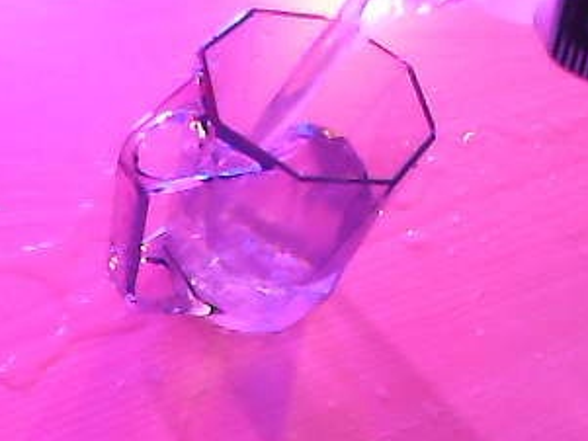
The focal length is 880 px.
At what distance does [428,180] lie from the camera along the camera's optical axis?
43.8 cm

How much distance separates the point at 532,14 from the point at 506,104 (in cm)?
20.9

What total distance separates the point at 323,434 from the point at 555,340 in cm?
12.6

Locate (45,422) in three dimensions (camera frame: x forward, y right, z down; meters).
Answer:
(0.301, -0.087, 0.070)

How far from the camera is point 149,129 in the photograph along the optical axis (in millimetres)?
277

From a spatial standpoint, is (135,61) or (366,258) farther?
(135,61)

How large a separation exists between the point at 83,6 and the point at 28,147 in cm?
10.0

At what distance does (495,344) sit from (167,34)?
220 millimetres

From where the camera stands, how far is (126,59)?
43.0 cm

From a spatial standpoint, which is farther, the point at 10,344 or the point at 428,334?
the point at 428,334

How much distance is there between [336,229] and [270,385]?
0.078 metres

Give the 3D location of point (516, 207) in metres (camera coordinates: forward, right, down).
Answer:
(0.445, 0.109, -0.006)

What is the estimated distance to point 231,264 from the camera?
0.311m

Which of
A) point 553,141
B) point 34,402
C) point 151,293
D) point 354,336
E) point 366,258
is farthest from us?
point 553,141

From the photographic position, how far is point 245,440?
320 millimetres

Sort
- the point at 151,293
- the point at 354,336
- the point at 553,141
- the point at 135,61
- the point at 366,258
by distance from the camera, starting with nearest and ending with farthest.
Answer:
the point at 151,293, the point at 354,336, the point at 366,258, the point at 135,61, the point at 553,141

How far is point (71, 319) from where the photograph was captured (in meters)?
0.330

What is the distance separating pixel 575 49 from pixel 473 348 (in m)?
0.154

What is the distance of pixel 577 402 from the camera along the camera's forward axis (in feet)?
1.242

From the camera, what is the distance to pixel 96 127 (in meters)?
0.396

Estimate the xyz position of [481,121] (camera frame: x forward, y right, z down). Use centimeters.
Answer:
(48.0, 9.9, -5.2)

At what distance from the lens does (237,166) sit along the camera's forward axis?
0.268 m

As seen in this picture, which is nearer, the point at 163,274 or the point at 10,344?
the point at 10,344
